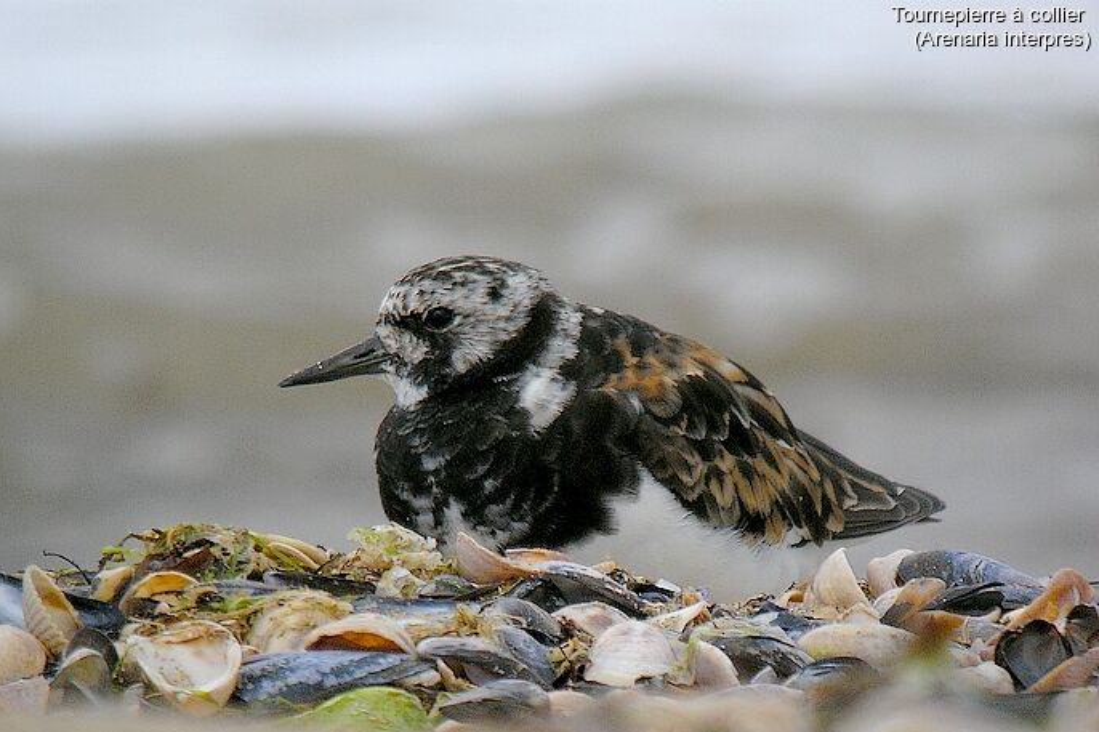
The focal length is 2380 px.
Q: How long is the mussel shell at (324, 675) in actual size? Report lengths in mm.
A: around 53 millimeters
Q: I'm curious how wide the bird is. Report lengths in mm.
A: That'd be about 85 millimeters.
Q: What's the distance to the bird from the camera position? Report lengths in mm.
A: About 813 millimeters from the camera.
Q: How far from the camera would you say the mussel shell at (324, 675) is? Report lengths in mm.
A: Approximately 631 millimeters.
